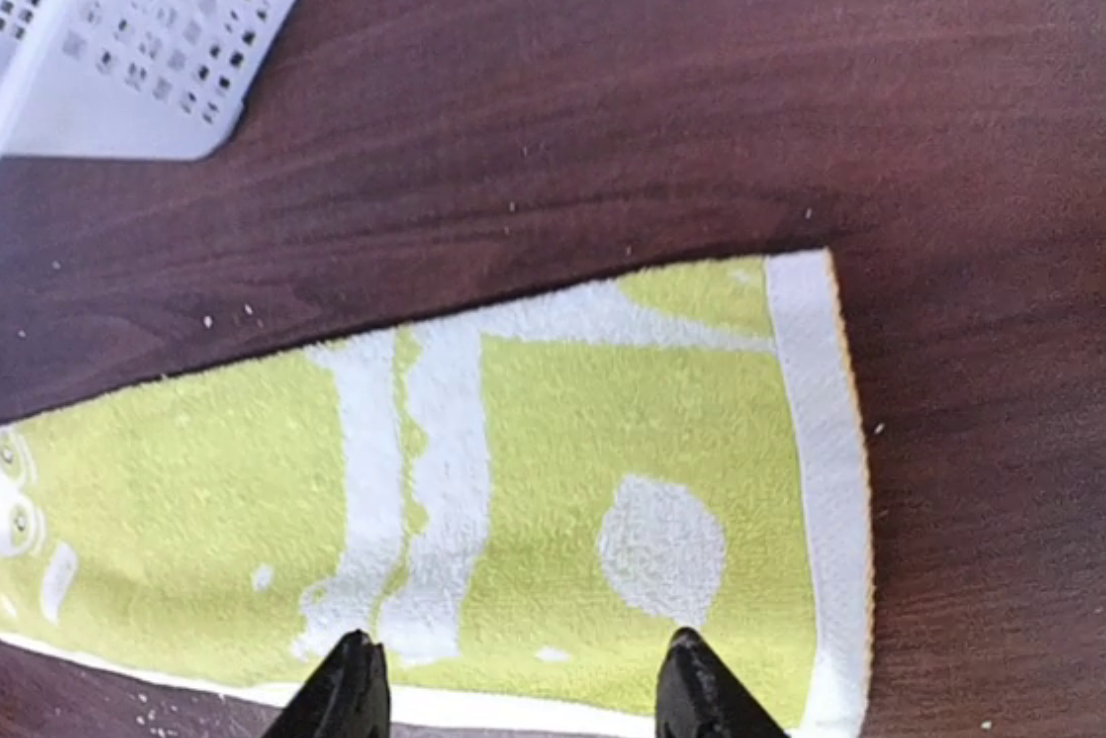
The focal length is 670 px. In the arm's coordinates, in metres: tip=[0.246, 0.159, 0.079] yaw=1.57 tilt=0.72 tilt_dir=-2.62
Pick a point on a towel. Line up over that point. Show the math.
Towel: at (523, 487)
Where the gripper would land: (621, 583)
Error right in the image ≈ -0.026 m
Error up in the image ≈ 0.023 m
Image right, in the arm's axes = (cos(yaw), sin(yaw)) = (cos(1.57), sin(1.57)) = (0.001, 1.000)
Image up, in the arm's axes = (-sin(yaw), cos(yaw)) = (-1.000, 0.001)
Move = error right × image right + error up × image up = -0.026 × (0.001, 1.000) + 0.023 × (-1.000, 0.001) = (-0.023, -0.026) m
New position = tip + move = (0.246, 0.159) + (-0.023, -0.026) = (0.223, 0.133) m
Length of the move = √((-0.023)² + (-0.026)²) = 0.035 m
Lined up to begin with (within 0.02 m)? 0.035 ≥ 0.02, so no
